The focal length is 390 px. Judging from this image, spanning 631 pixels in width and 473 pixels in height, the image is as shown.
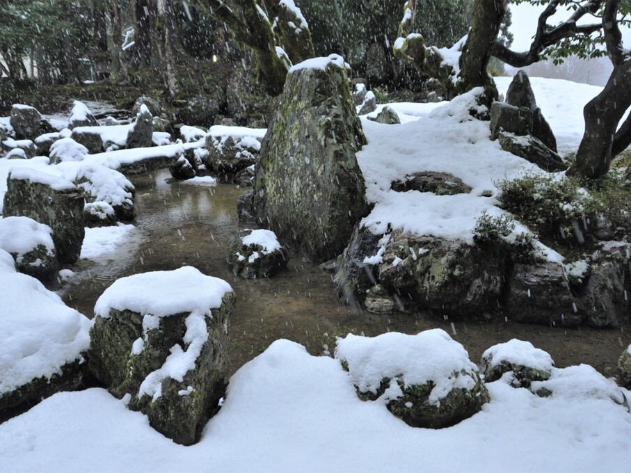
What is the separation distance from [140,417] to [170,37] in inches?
1222

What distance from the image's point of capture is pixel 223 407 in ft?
11.0

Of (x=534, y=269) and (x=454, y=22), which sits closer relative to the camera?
(x=534, y=269)

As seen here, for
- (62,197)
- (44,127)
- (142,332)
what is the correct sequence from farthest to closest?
1. (44,127)
2. (62,197)
3. (142,332)

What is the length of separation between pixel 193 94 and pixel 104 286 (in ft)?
84.8

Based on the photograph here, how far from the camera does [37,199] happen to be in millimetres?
7962

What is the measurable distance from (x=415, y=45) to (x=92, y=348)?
1273 centimetres

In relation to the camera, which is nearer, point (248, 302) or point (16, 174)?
point (248, 302)

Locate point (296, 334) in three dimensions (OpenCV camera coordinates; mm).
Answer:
(-271, 1436, 5710)

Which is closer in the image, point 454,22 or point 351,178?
point 351,178

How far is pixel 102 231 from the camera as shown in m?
10.0

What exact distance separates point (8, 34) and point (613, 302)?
1290 inches

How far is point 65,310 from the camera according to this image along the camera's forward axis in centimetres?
401

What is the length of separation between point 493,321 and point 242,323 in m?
3.81

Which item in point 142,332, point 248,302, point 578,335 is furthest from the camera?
point 248,302

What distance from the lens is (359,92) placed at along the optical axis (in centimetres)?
2342

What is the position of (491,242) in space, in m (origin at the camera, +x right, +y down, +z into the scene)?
(2.71, 0.09, 5.96)

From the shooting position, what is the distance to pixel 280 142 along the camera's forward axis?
884cm

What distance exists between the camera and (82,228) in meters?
8.26

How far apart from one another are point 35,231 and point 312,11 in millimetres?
25542

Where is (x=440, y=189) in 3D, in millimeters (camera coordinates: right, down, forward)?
(2365, -891, 7370)

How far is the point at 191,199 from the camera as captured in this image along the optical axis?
1351cm

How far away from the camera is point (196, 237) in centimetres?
965
